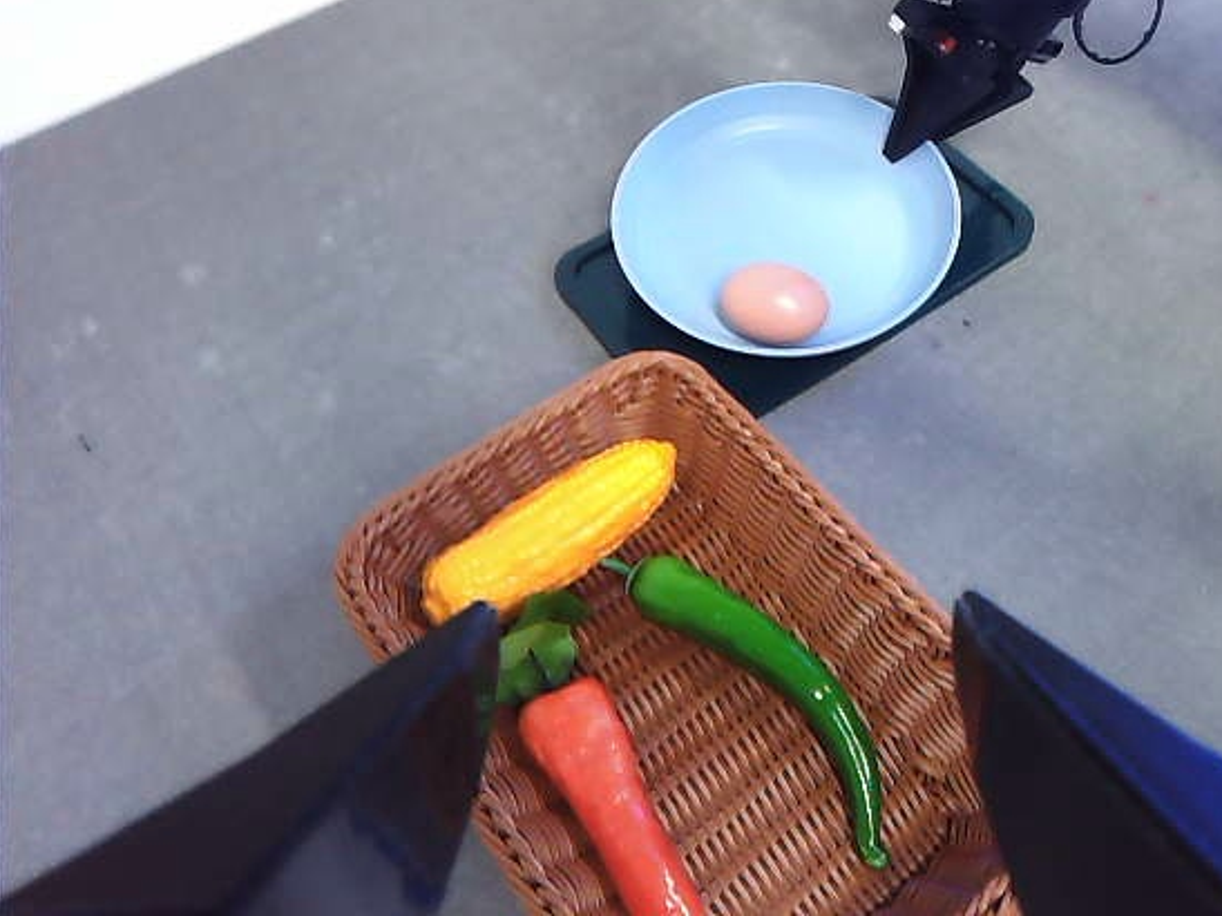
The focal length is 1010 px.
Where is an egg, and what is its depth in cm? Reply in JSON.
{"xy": [774, 302], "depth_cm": 57.3}
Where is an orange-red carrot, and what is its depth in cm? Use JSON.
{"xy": [570, 727], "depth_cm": 42.0}
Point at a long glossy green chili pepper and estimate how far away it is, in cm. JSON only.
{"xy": [680, 597], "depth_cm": 45.8}
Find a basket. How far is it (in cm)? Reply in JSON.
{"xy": [740, 776], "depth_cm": 44.5}
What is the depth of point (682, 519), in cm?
52.1
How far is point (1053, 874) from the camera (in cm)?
9.6
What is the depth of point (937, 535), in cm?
52.3
